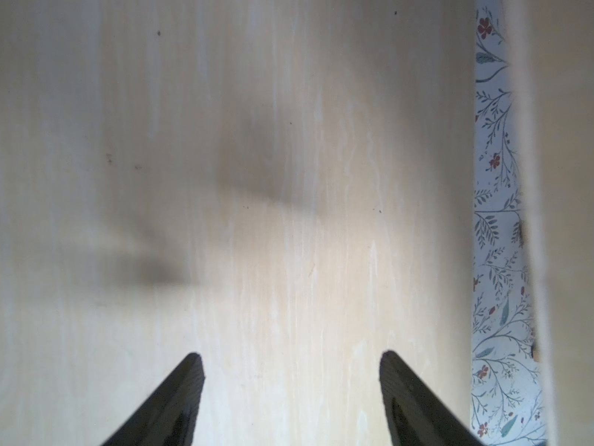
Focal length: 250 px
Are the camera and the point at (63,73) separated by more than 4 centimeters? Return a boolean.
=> true
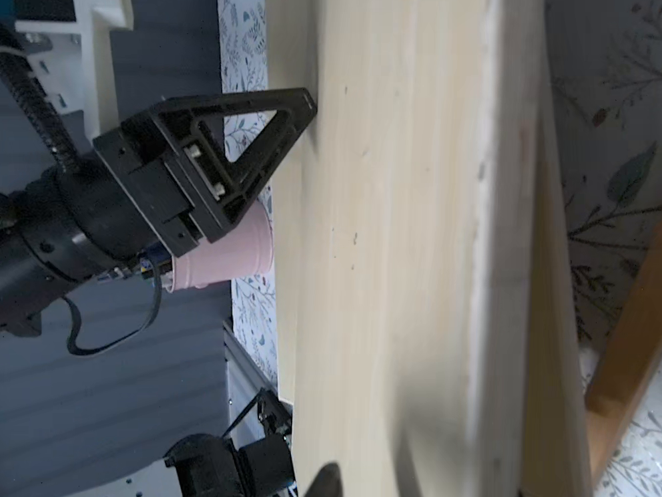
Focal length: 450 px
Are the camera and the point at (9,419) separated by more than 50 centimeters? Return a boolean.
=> true
